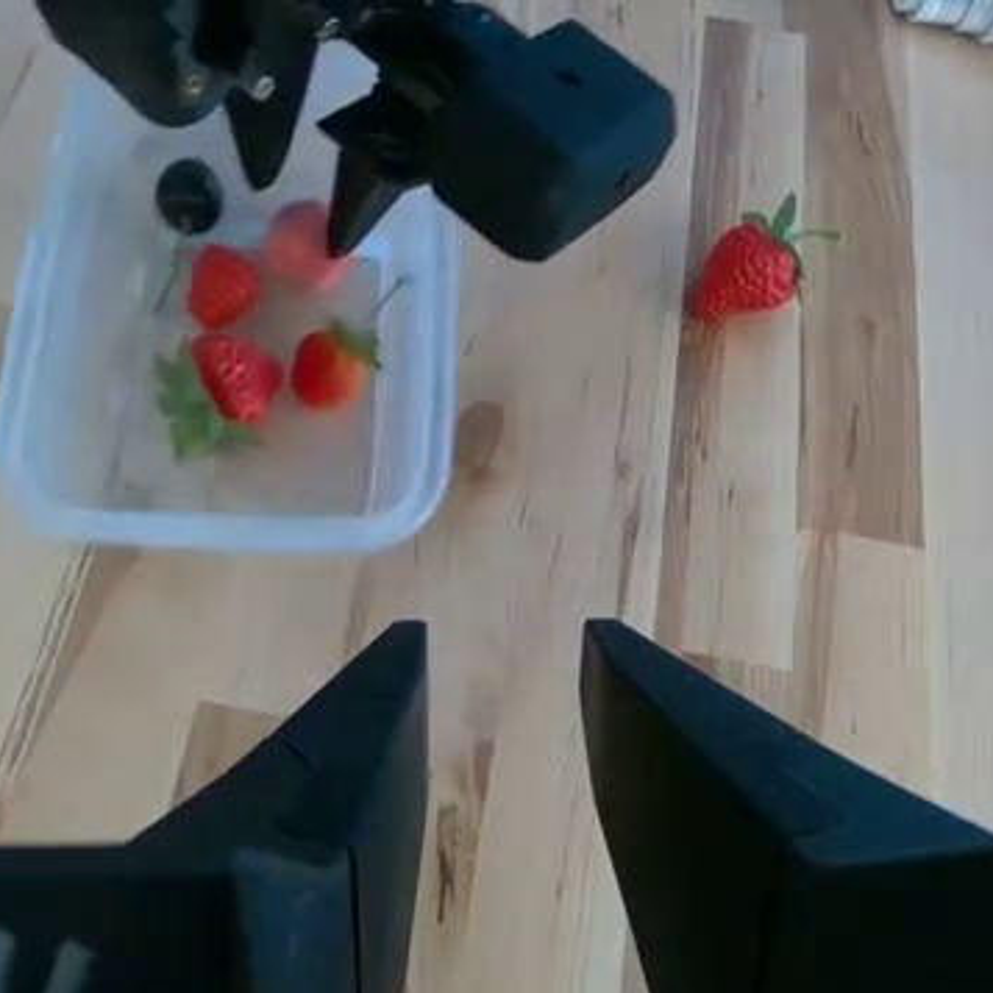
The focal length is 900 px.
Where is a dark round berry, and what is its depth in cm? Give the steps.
Location: (187, 193)
Endpoints: (189, 159), (189, 232)
Span in pixels = 232 - 159 = 73 px
Physical span ≈ 2.5 cm
Depth = focal length × physical span / span in pixels = 900 × 2.5 / 73 = 30.8 cm
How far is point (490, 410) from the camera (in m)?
0.30
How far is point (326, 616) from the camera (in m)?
0.28
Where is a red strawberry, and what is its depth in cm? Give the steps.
Location: (226, 279)
Endpoints: (223, 246), (223, 326)
Span in pixels = 326 - 246 = 80 px
Physical span ≈ 2.8 cm
Depth = focal length × physical span / span in pixels = 900 × 2.8 / 80 = 31.5 cm
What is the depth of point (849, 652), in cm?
28.5
